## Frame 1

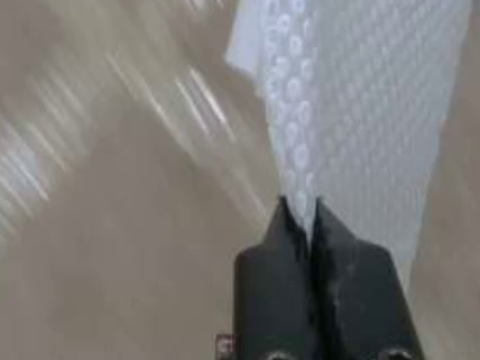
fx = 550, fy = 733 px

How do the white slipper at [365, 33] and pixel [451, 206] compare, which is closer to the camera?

The white slipper at [365, 33]

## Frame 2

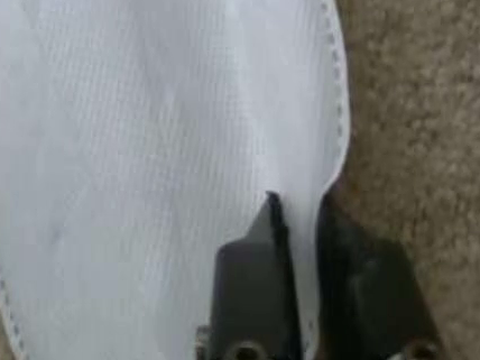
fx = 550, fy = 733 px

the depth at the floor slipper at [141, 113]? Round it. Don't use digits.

Fifteen centimetres

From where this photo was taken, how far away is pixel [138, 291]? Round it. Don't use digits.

Fourteen centimetres

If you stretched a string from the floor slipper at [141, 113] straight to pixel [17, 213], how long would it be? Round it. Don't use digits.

Four centimetres

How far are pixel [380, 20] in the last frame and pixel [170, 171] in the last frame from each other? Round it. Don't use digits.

Six centimetres

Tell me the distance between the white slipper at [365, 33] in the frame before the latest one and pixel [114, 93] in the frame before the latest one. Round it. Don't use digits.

Thirty-one centimetres

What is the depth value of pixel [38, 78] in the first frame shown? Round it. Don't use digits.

Forty-five centimetres

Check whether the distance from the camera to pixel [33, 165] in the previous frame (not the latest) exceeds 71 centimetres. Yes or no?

No

